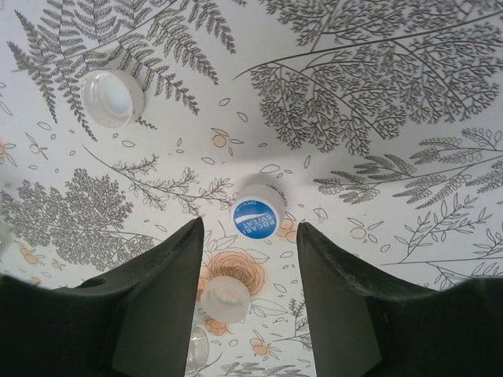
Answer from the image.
Keeping the camera still, which direction would the plain white cap at 112,96 have to move to be centred left-to-right in the image? Answer left or right.
Answer:
right
Horizontally in the image, is the blue-topped cap at 258,214 on the left or the right of the plain white cap at 112,96?
Answer:
right
Picture the gripper moving 10 centimetres forward the way it points: would its fingertips end up short of the plain white cap at 112,96? Reply YES or NO.
Answer:
NO
To place the plain white cap at 112,96 at the blue-topped cap at 258,214, would a person move it down or up in the picture?
Answer:
down
